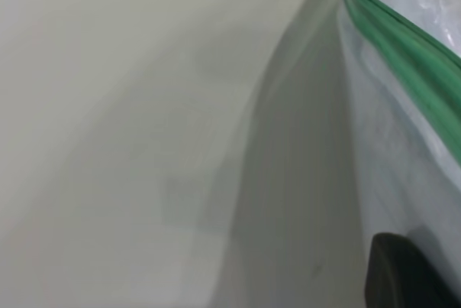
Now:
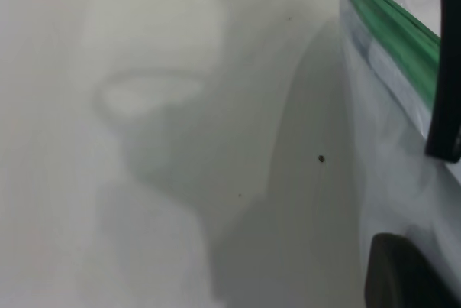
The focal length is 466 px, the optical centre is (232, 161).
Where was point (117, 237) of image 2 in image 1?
[275, 144]
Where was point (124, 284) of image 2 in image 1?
[270, 185]
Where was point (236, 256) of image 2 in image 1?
[376, 201]
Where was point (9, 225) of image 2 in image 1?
[188, 98]
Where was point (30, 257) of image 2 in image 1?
[199, 131]
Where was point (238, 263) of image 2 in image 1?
[376, 208]
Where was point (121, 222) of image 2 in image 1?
[281, 132]
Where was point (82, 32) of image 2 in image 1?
out of view
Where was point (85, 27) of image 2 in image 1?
out of view
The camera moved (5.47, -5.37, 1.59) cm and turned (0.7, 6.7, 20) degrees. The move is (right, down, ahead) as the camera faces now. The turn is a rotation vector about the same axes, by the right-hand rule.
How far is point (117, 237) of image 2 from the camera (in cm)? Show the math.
In image 1: (275, 144)
Lens distortion: small
Corrected for the turn = (275, 144) rotated by (-0.7, -6.7, -20) degrees = (214, 145)
Parallax in x = 214 - 117 = 97 px
Pixels from centre = 214 - 232 = -18 px
Depth = (focal length * move right - pixels from centre * move ahead) / parallax = (466 * 5.47 - (-18) * 1.59) / 97 = (2549.02 - (-28.62)) / 97 = 2577.64 / 97 = 26.6 cm
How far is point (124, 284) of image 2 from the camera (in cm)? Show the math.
In image 1: (270, 185)
Lens distortion: small
Corrected for the turn = (270, 185) rotated by (-0.7, -6.7, -20) degrees = (223, 186)
Parallax in x = 223 - 124 = 99 px
Pixels from centre = 223 - 232 = -9 px
Depth = (focal length * move right - pixels from centre * move ahead) / parallax = (466 * 5.47 - (-9) * 1.59) / 99 = (2549.02 - (-14.31)) / 99 = 2563.33 / 99 = 25.9 cm
